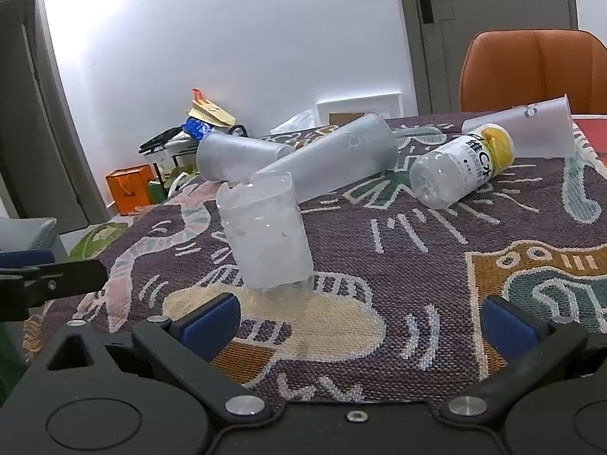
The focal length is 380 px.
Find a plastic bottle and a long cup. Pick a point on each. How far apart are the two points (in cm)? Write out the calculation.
Plastic bottle: pixel (446, 174), depth: about 38.3 cm
Long cup: pixel (539, 128), depth: about 43.5 cm
Offset in the image plane: about 15.5 cm
Depth offset = 43.5 - 38.3 = 5.2 cm
Straight-line distance = sqrt(offset in the image plane^2 + depth offset^2) = sqrt(15.5^2 + 5.2^2) = 16.3 cm
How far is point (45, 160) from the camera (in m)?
2.25
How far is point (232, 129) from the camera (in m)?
2.00
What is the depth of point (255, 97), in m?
2.03
